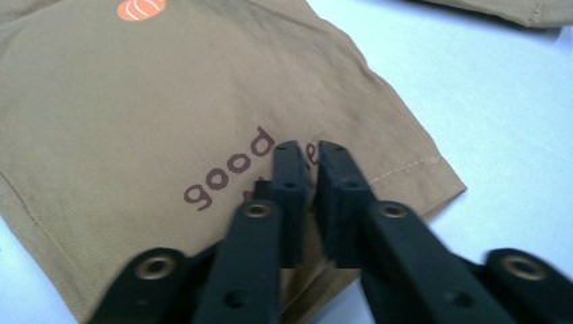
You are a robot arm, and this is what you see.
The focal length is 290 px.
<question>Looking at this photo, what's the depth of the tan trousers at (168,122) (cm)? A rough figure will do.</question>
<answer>Around 13 cm</answer>
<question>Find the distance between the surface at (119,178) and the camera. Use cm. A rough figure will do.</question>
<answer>Around 11 cm</answer>
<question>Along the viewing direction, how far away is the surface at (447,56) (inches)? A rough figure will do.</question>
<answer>Around 6 in</answer>
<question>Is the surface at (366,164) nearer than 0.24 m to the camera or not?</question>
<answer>Yes</answer>
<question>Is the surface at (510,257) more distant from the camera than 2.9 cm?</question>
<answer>Yes</answer>
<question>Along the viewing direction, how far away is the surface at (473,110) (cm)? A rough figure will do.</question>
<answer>Around 13 cm</answer>
